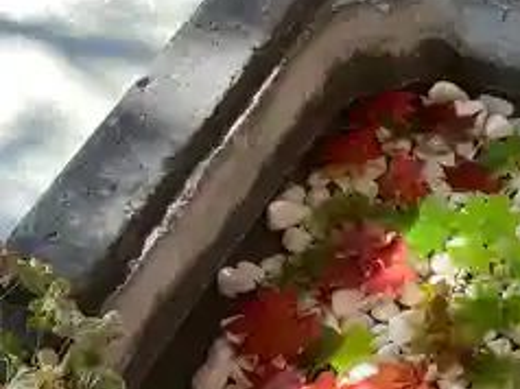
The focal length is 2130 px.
Q: Give me the width of the maple leaf at x=274, y=326, please. (Unit: m) Leave out the unit.
A: 0.07
Q: Estimate depth: the maple leaf at x=274, y=326. (Unit: m) Leave out the unit.
A: 1.70
